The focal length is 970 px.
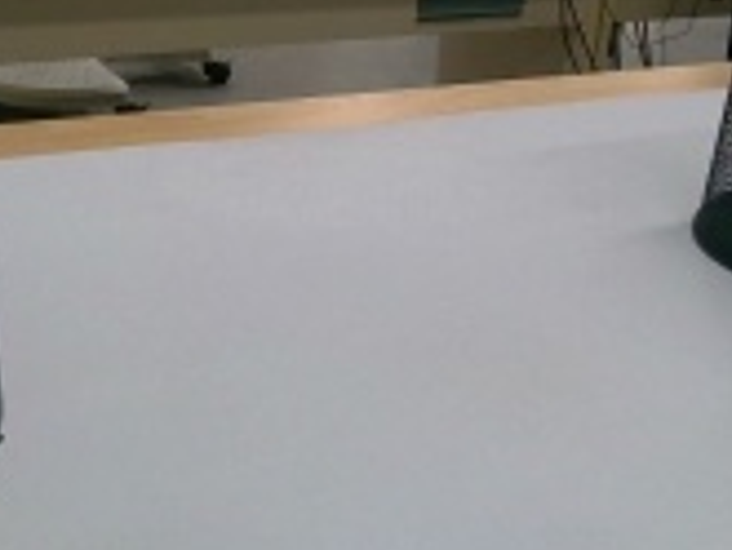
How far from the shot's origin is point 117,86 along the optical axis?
1968mm

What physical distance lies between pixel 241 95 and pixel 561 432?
6.602 ft

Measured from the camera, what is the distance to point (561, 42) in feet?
5.818

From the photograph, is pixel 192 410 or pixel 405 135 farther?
pixel 405 135

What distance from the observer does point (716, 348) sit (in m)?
0.332

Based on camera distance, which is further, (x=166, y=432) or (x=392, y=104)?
(x=392, y=104)

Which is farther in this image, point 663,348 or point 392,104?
point 392,104

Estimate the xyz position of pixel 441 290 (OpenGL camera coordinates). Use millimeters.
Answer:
(27, -5, -354)

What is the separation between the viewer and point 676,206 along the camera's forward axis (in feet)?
1.406

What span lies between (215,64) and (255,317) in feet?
6.707

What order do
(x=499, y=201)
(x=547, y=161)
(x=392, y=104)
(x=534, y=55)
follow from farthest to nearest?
(x=534, y=55), (x=392, y=104), (x=547, y=161), (x=499, y=201)

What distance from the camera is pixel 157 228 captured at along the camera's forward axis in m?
0.380

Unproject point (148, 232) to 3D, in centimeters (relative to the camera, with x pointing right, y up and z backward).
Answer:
(-8.5, 1.7, -37.7)

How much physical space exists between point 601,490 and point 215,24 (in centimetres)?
136.1

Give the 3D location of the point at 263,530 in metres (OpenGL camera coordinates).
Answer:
(-0.026, -0.063, -0.248)

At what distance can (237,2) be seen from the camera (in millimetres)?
1506

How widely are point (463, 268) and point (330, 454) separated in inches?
4.63

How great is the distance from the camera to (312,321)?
33.1 centimetres

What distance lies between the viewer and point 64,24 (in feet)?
4.660

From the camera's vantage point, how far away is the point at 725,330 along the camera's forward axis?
342 millimetres

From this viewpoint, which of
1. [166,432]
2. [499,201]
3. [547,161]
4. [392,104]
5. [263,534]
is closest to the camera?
[263,534]

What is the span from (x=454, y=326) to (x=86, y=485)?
0.134 m

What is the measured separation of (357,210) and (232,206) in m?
0.052
